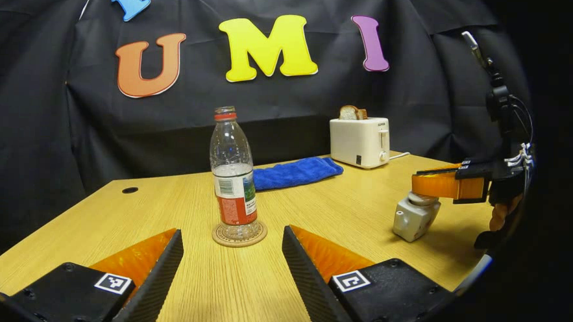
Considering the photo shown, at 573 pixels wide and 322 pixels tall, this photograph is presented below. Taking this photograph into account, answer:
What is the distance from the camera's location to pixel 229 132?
0.24 m

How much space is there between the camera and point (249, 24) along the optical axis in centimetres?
57.7

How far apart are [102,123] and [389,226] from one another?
0.91m

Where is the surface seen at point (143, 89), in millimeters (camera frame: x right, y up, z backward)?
(-481, 278, -540)

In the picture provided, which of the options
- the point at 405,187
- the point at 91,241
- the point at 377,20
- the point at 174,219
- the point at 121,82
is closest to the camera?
the point at 91,241

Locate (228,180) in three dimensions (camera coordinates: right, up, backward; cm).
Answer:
(-7.2, -2.9, -24.8)

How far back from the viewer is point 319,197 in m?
0.43

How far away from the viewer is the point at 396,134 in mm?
769

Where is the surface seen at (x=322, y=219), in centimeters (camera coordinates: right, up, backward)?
(6.6, -11.5, -34.2)

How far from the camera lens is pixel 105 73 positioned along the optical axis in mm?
479

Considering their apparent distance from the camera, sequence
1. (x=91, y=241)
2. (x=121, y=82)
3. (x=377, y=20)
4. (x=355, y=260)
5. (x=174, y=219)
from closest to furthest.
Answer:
(x=355, y=260) < (x=91, y=241) < (x=174, y=219) < (x=121, y=82) < (x=377, y=20)

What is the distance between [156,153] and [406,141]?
0.99 meters

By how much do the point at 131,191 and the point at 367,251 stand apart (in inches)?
23.18

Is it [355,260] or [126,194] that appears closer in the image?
[355,260]

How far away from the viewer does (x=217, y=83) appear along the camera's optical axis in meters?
0.60

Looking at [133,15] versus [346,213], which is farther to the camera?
[133,15]

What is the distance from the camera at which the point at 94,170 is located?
54.2cm

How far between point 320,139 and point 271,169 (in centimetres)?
27.2

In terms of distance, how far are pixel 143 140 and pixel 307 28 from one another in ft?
2.51

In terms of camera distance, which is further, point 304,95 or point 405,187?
point 304,95

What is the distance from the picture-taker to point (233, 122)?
0.814 feet

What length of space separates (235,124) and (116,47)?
0.77m

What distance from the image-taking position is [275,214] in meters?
0.37
